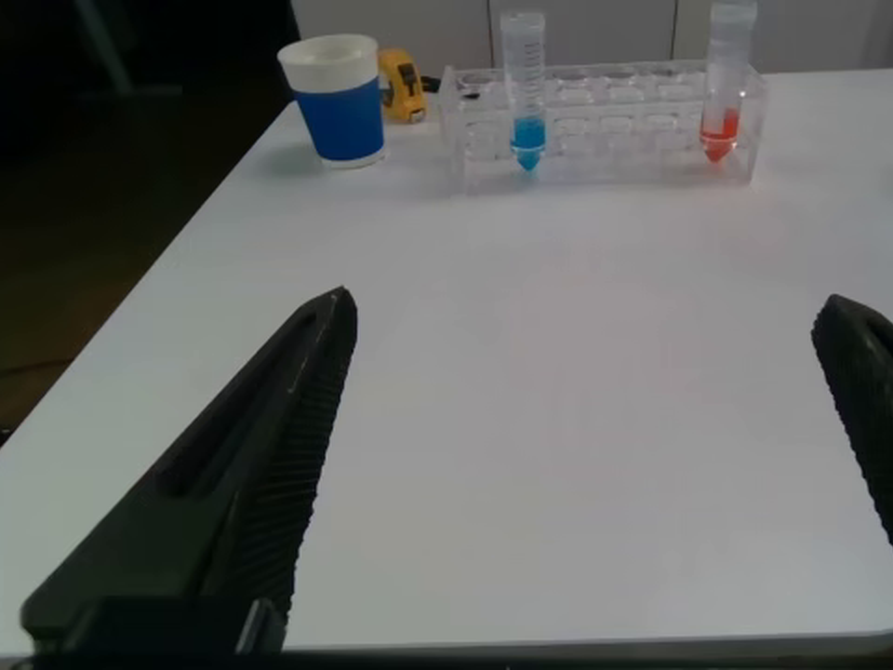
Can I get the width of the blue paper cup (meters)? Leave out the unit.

0.063

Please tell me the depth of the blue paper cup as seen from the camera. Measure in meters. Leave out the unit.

0.452

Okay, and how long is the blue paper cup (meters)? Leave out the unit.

0.108

